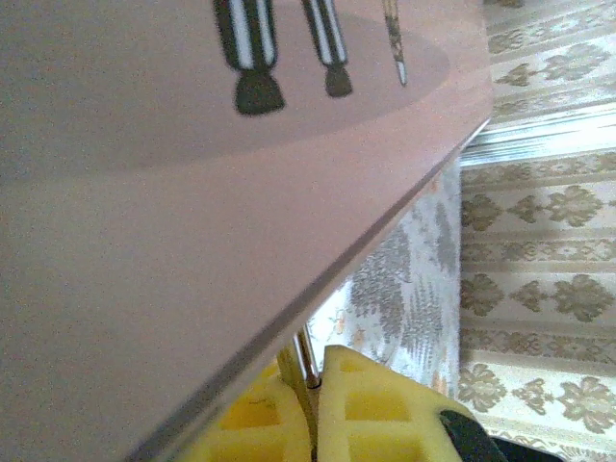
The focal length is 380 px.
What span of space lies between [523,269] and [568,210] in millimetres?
114

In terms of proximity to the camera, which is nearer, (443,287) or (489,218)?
(443,287)

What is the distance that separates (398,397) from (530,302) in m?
0.588

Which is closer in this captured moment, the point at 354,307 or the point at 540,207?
the point at 354,307

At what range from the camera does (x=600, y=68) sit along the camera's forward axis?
483 millimetres

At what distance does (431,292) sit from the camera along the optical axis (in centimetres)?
42.1

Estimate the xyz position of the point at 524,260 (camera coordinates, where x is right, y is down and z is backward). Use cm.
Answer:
(33.4, 4.5, -58.5)

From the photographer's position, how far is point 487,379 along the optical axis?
55.8 centimetres

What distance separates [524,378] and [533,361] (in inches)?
1.12

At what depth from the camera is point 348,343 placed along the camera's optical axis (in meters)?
0.237

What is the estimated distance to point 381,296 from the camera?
0.946 feet

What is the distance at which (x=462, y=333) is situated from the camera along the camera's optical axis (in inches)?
23.50

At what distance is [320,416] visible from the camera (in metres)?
0.063

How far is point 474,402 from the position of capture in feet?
1.830

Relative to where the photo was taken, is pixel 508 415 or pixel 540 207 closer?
pixel 508 415

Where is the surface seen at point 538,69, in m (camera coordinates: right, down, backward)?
(0.304, -0.217, -0.497)

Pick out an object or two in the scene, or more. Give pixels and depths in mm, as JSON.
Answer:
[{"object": "padlock", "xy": [308, 358], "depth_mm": 81}]

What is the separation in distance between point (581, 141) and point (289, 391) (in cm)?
68.7
